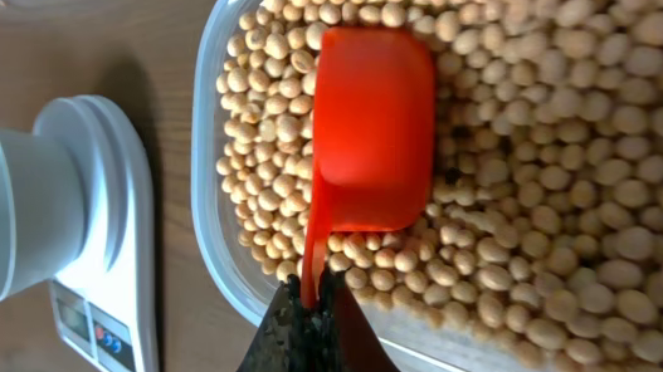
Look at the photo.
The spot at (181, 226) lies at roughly 26.9 centimeters from the camera.
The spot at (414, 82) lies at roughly 10.2 centimeters from the camera.
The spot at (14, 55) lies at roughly 43.2 centimeters from the camera.
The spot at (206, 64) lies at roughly 13.3 centimeters from the camera.
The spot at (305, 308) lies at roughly 8.5 centimeters from the camera.
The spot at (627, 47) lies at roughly 9.1 centimeters from the camera.
